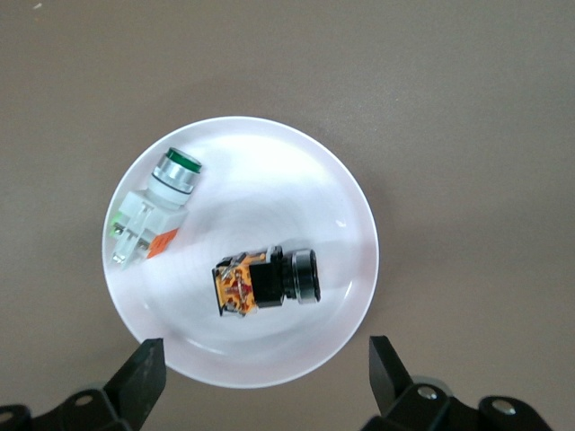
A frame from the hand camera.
[request] How much should the hand move in the plane normal to the approach direction to point right at the orange switch? Use a full sentence.
[reply] To face the orange switch head-on, the hand should translate 3 mm left and 12 mm up.
[request] Tell me the end-effector-frame translation to the pink plate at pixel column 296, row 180. Use a full sentence.
[reply] Getting the fingertips onto the pink plate requires moving 17 mm right, 76 mm up and 80 mm forward.
[request] How far must you still advance to be level with the orange switch? Use a full sentence.
[reply] The forward distance from the fingertips along the gripper's axis to the orange switch is 58 mm.
